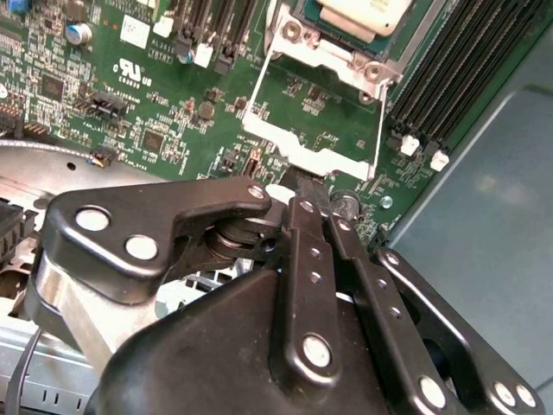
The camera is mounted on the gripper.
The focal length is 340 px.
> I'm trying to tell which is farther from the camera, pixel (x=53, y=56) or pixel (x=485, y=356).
pixel (x=53, y=56)
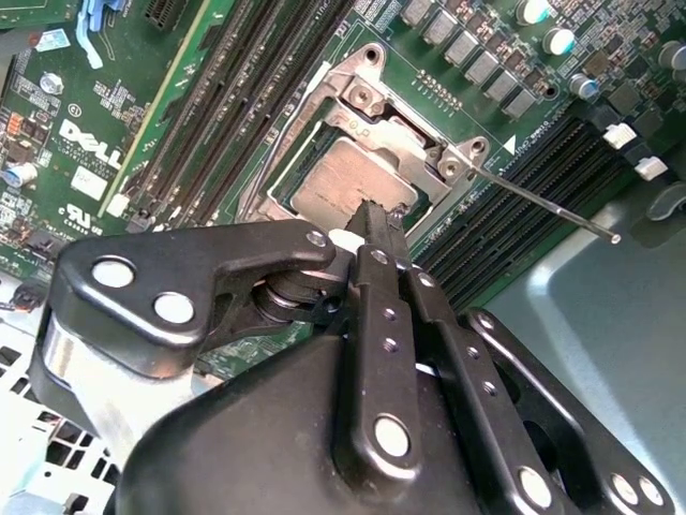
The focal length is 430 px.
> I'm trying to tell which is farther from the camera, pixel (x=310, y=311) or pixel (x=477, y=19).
pixel (x=477, y=19)
